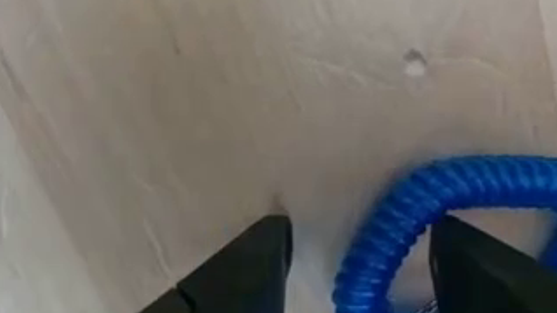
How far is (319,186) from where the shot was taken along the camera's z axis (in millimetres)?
102

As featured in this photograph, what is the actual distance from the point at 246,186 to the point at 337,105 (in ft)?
0.070

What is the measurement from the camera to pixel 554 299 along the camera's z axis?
0.232ft

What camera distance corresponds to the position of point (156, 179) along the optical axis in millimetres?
99

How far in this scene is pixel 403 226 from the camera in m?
0.100

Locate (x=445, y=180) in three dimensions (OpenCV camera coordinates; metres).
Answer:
(0.029, 0.004, 0.099)

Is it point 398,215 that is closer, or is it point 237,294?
point 237,294

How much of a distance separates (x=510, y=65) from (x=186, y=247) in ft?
0.217

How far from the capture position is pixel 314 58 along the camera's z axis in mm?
95

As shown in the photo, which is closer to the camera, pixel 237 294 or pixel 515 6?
pixel 237 294

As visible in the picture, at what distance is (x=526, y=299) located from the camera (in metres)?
0.071

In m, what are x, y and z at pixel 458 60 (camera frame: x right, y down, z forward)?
(0.031, -0.017, 0.097)

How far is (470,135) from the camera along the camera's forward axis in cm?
10.2

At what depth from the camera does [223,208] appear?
102 millimetres

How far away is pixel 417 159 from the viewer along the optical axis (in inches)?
4.03

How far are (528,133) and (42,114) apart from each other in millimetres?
85

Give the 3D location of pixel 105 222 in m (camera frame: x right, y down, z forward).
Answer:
(-0.030, 0.012, 0.101)

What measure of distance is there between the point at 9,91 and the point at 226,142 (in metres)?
0.035

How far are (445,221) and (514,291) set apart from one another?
0.092 feet
